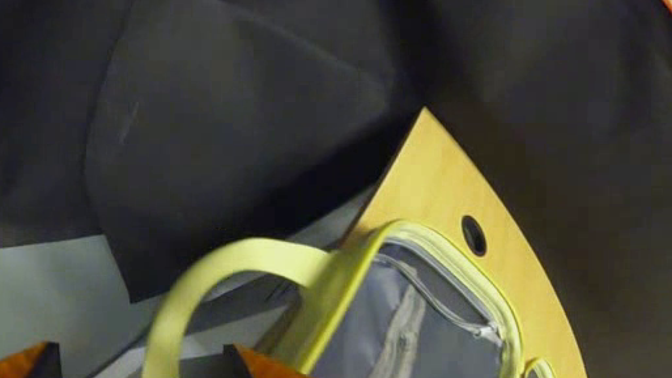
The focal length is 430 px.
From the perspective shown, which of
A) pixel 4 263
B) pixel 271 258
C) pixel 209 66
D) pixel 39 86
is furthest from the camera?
pixel 4 263

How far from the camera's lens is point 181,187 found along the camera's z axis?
0.684 metres

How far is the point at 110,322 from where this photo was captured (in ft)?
2.607

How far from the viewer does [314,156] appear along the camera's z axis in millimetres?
693

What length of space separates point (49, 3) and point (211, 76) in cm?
25.3

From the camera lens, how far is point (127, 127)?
57.9cm

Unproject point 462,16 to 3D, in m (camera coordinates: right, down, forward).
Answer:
(0.186, -0.236, 0.488)

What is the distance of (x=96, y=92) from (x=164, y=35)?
146 millimetres

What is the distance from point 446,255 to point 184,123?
43.7 cm

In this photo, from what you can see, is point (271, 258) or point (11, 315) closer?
point (271, 258)

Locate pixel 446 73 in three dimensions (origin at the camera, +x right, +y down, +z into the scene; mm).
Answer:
(167, -171, 558)

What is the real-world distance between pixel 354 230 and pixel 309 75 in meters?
0.326

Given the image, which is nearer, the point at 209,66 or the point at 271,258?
the point at 271,258

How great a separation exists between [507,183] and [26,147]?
0.745m

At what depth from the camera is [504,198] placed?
2.103 feet

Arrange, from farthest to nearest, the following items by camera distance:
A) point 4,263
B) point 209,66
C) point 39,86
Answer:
1. point 4,263
2. point 209,66
3. point 39,86

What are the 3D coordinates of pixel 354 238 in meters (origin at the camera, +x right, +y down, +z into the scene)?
(0.017, 0.045, 0.347)

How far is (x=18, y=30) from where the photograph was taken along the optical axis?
0.344 m

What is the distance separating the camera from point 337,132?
66.5 centimetres

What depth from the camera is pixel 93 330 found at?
75.8 centimetres

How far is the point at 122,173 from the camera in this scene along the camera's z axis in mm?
641

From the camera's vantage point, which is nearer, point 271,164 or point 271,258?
point 271,258

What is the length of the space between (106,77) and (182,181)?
0.244 meters
